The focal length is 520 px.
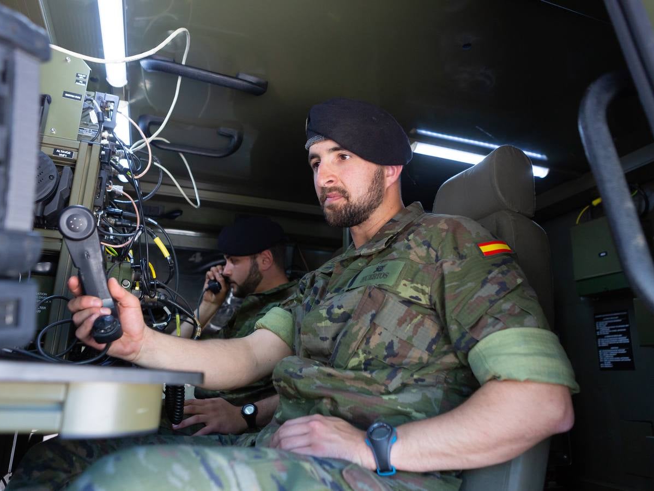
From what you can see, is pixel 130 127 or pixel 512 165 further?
pixel 130 127

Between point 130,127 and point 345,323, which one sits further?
point 130,127

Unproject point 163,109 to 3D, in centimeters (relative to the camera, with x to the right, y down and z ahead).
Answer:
(-77, -64, 242)

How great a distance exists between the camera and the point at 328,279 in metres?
1.63

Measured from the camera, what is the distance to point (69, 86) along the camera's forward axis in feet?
5.26

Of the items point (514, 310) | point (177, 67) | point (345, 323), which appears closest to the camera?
point (514, 310)

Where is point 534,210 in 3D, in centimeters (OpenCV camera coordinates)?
(62, -11, 155)

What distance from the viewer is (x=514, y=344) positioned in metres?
1.02

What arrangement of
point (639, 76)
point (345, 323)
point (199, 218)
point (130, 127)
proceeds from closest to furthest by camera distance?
point (639, 76) < point (345, 323) < point (130, 127) < point (199, 218)

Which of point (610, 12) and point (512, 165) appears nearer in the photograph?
point (610, 12)

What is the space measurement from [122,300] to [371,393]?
0.58 meters

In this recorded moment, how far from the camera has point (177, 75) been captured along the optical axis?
2138 millimetres

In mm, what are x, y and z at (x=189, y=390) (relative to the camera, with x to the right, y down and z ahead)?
(-809, 850, 3024)

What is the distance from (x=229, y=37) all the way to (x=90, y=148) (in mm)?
721

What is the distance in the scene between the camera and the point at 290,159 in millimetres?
2847

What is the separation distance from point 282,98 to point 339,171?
0.82 metres

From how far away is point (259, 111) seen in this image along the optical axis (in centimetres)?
243

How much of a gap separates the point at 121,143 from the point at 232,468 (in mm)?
1295

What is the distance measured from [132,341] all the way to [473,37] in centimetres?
159

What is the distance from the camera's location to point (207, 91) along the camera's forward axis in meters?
2.28

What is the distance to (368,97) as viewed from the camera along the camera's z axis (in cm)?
232

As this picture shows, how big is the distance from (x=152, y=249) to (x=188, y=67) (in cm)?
143

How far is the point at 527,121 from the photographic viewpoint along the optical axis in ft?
8.14
